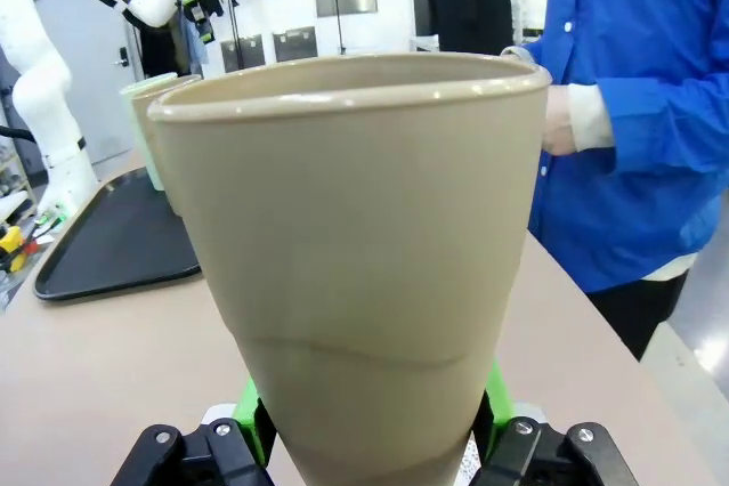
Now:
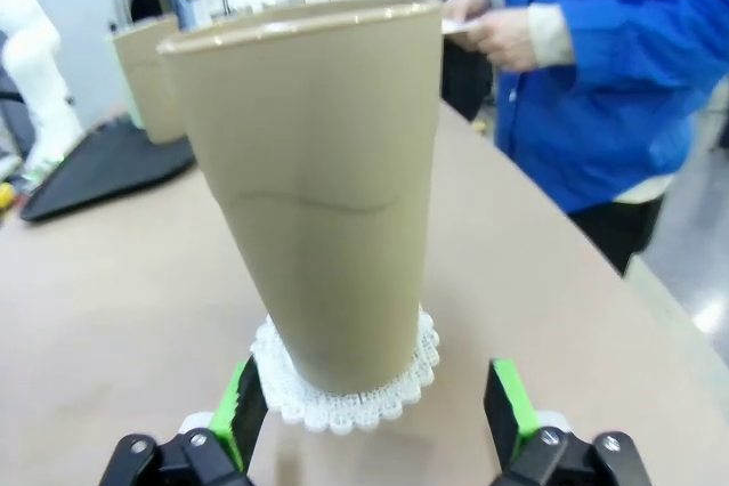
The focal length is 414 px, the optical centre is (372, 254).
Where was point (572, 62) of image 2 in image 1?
[610, 146]
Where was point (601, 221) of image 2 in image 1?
[628, 299]
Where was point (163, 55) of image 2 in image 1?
moved
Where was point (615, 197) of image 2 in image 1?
[644, 276]
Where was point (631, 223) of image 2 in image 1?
[655, 298]
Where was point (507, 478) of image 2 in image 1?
on the gripper
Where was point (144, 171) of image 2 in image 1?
[165, 256]
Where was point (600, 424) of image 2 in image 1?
out of view
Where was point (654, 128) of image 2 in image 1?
[685, 209]
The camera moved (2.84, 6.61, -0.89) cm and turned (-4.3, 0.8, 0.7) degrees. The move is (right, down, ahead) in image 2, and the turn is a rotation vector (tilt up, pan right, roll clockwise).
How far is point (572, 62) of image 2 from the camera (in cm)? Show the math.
Match in image 1: (610, 146)
Lens distortion: too large to triangulate
Estimated depth ≈ 40.2 cm
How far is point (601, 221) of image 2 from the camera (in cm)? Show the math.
Match in image 1: (628, 299)
Lens distortion: too large to triangulate
Estimated depth ≈ 52.3 cm
